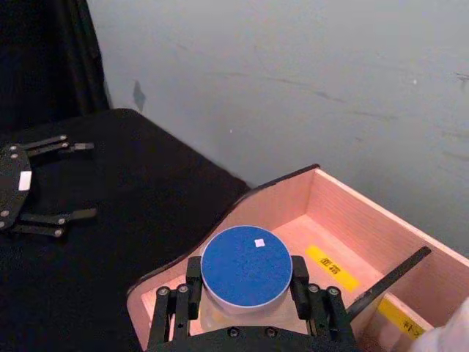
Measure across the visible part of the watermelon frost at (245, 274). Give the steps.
True size ~ 4.4 cm
Edges: (202, 276), (292, 273)
Size in the image = sqrt((292 - 202)**2 + (276 - 273)**2) = 90 px
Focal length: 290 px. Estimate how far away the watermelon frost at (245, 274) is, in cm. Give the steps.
Depth = focal length * true size / size in the image = 290 * 4.4 / 90 = 14.2 cm
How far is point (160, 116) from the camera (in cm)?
64.8
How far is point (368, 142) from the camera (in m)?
0.291
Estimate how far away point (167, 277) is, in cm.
22.2
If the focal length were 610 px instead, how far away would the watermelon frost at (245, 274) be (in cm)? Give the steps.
Depth = focal length * true size / size in the image = 610 * 4.4 / 90 = 29.8 cm
